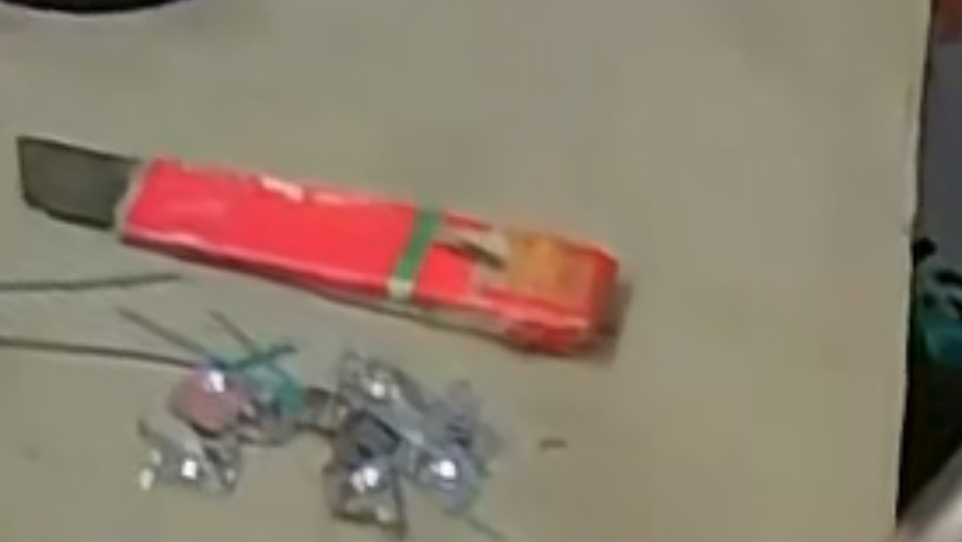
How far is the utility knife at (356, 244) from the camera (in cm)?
34.4
